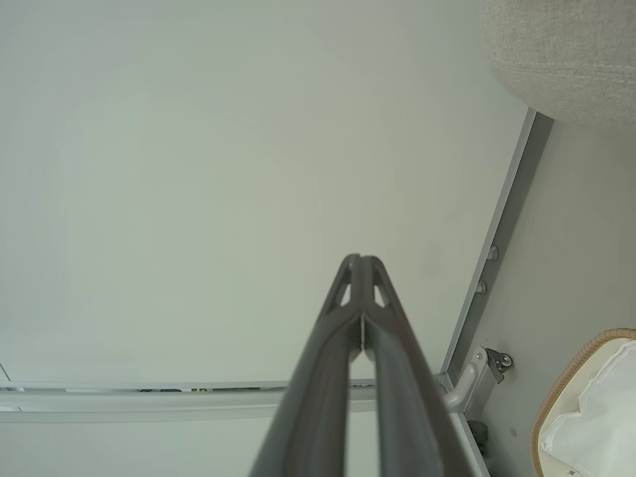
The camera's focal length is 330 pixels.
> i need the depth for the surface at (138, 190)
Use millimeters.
640mm
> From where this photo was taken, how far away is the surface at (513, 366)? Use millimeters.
702mm
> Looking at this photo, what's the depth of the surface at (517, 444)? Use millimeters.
672mm
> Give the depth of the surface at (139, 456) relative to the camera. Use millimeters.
694mm
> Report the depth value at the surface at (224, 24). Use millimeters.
520mm
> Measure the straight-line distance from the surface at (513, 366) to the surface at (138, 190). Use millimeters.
876mm
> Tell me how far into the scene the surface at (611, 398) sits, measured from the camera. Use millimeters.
374mm
